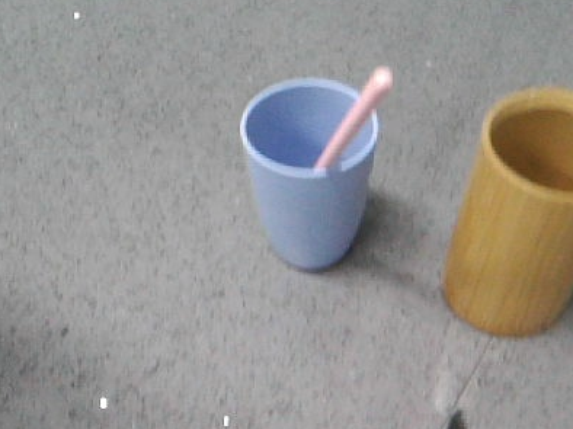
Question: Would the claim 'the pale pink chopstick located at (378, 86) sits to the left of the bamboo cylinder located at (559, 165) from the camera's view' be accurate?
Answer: Yes

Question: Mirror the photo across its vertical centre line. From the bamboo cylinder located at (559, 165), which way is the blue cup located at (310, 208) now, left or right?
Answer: Right

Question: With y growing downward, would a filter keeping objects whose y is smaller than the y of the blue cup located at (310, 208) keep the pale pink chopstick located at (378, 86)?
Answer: Yes

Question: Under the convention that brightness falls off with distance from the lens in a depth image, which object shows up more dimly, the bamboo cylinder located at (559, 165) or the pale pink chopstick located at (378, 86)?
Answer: The bamboo cylinder

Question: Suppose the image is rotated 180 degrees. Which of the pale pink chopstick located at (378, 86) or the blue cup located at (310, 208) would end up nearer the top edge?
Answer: The blue cup

